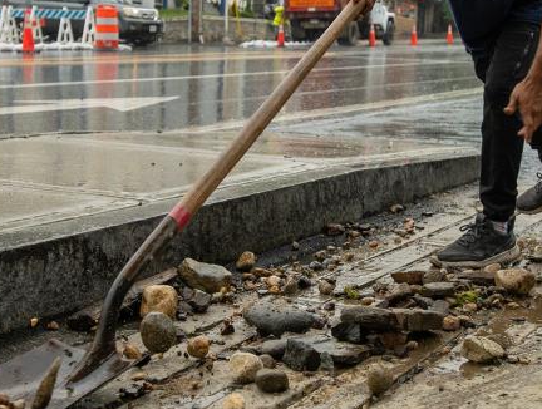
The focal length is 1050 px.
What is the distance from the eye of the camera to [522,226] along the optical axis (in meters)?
4.82

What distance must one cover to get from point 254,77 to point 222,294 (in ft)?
36.3

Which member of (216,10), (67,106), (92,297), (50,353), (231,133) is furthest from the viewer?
(216,10)

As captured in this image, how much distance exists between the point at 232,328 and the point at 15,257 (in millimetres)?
683

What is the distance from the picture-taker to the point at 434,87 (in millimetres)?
13565

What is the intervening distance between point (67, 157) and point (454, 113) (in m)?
5.48

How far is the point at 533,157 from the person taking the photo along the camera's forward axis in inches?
275

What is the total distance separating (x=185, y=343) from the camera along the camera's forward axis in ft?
9.97

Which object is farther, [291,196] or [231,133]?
[231,133]

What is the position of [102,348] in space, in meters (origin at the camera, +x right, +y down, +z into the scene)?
(-0.44, 0.37, 2.70)

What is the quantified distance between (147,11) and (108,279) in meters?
27.1

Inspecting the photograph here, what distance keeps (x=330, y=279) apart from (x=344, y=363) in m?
0.89

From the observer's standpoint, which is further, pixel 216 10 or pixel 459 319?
pixel 216 10

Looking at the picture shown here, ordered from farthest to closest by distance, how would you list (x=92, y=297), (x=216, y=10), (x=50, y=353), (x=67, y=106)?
(x=216, y=10) > (x=67, y=106) > (x=92, y=297) > (x=50, y=353)

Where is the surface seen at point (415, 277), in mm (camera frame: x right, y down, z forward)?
(506, 256, 3675)

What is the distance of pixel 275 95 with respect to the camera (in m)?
3.23

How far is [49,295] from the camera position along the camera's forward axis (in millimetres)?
3132

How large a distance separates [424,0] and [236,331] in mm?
69388

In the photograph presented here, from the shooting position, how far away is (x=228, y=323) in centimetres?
318

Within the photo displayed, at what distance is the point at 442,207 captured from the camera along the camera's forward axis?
5245mm

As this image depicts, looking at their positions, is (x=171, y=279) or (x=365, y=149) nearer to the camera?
(x=171, y=279)

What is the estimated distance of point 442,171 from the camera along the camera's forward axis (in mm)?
5665

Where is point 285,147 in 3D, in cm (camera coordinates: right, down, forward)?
(8, -32, 582)
